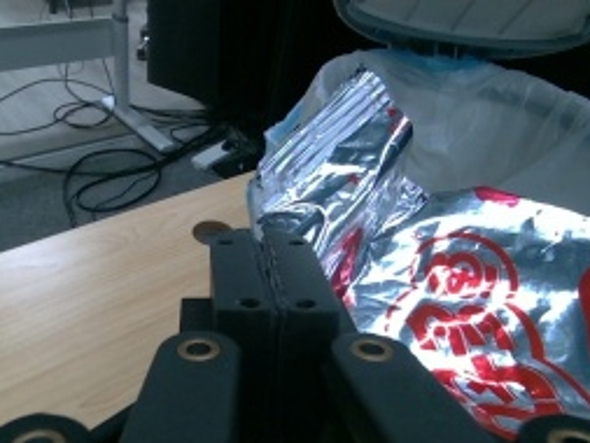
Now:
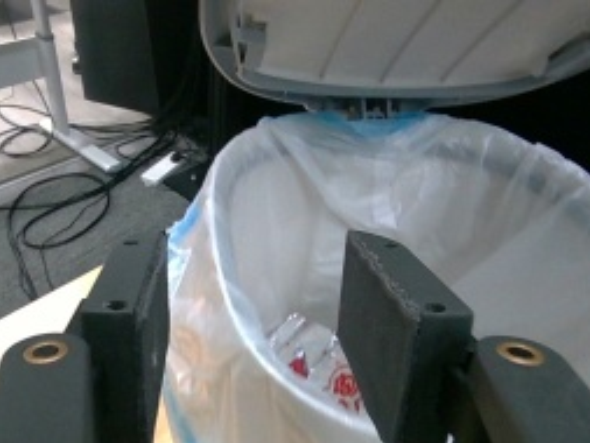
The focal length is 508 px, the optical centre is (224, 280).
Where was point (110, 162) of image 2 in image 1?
[164, 142]
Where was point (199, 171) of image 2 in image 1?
[247, 160]
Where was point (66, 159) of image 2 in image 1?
[123, 135]
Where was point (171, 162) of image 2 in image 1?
[222, 149]
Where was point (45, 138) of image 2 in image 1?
[105, 114]
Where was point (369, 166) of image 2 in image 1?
[433, 98]
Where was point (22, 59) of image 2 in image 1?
[95, 37]
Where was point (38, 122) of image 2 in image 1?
[101, 99]
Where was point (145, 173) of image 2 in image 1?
[196, 157]
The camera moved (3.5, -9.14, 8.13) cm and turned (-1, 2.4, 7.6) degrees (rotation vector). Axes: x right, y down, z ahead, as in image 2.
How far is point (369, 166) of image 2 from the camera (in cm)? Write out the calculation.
Same point in image 1: (433, 98)
Lens distortion: small
Without the rotation = (433, 98) rotated by (1, -2.4, -7.6) degrees = (384, 66)
Parallax in y = 66 - 166 = -100 px
Pixels from centre = 66 - 280 = -214 px
Depth = (focal length * move down - pixels from centre * move ahead) / parallax = (508 * (-9.14) - (-214) * 8.13) / (-100) = (-4643.12 - (-1739.82)) / (-100) = -2903.3 / (-100) = 29.0 cm
